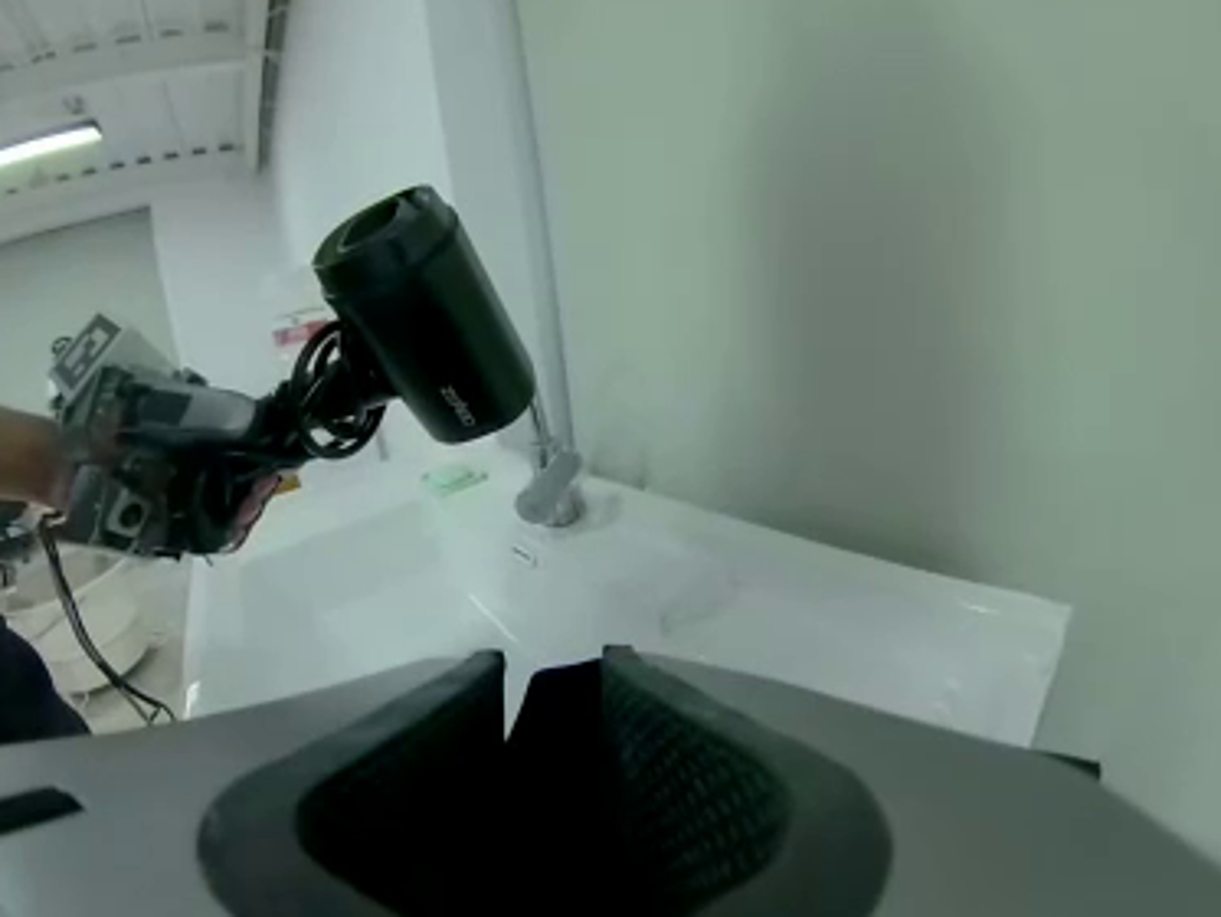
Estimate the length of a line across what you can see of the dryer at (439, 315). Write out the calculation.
Real size ~ 7.7 cm
Endpoints: (363, 353), (492, 289)
Apparent size = sqrt((492 - 363)**2 + (353 - 289)**2) = 144 px
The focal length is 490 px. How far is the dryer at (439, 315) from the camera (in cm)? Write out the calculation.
Depth = focal length * real size / apparent size = 490 * 7.7 / 144 = 26.2 cm
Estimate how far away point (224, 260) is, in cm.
353.2
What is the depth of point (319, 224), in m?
1.83
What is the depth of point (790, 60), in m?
0.41
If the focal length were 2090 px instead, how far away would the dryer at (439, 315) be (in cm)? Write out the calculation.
Depth = focal length * real size / apparent size = 2090 * 7.7 / 144 = 111.8 cm
